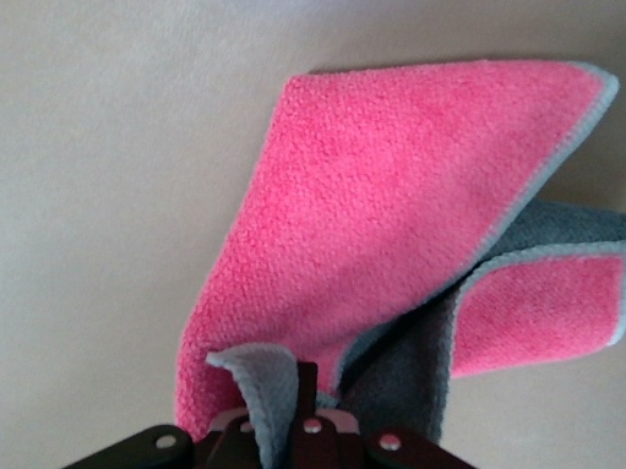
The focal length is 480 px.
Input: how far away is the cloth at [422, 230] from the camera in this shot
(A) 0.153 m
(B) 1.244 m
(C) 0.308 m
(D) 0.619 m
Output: (A)
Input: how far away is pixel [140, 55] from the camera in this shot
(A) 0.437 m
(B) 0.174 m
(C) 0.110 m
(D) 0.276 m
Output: (B)
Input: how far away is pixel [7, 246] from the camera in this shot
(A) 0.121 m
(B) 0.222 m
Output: (B)
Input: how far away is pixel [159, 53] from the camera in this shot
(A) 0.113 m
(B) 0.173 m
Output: (B)
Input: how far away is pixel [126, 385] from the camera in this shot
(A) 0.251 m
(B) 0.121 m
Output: (A)
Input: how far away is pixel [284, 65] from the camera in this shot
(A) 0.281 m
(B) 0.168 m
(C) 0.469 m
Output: (B)
